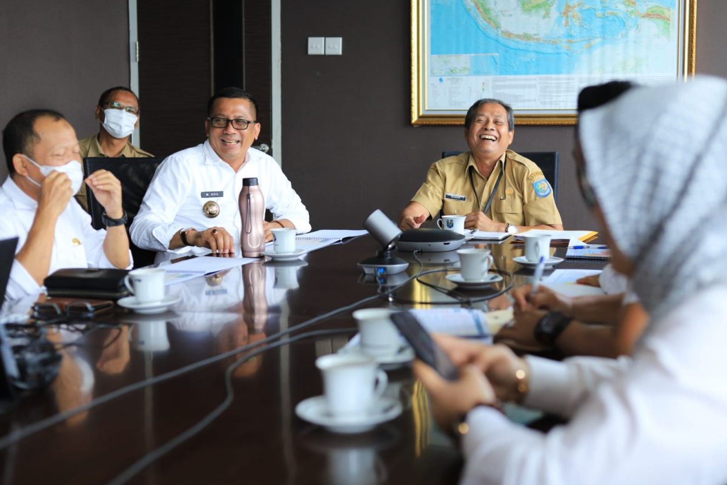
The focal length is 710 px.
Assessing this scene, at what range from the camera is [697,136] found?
2.34 feet

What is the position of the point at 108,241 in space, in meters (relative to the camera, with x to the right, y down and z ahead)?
(-0.80, 0.00, 2.25)

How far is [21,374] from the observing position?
3.12ft

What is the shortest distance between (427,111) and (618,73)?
1.15 metres

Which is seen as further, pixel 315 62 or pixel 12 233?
pixel 315 62

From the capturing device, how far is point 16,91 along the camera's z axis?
3.83m

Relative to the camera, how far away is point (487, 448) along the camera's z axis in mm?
699

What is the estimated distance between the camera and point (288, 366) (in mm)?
1086

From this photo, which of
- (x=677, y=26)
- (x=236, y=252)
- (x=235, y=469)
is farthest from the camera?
(x=677, y=26)

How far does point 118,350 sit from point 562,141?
3.69 metres

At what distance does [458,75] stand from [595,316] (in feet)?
10.9

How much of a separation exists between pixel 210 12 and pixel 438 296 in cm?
367

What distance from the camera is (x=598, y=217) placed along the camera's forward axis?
84 centimetres

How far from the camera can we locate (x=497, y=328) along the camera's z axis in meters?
1.24

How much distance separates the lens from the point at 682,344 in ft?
2.17

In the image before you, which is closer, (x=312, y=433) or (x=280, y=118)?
(x=312, y=433)

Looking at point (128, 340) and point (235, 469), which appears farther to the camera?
point (128, 340)

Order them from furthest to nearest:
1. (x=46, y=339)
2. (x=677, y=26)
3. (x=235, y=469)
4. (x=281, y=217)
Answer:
(x=677, y=26) → (x=281, y=217) → (x=46, y=339) → (x=235, y=469)

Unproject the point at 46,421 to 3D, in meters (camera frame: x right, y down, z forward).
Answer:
(-0.38, 0.21, 0.85)

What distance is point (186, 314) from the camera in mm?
1452

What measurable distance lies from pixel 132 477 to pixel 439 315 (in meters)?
0.72

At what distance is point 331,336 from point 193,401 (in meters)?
0.39

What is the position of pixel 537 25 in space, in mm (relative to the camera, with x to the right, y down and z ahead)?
(1040, -1296, 4258)
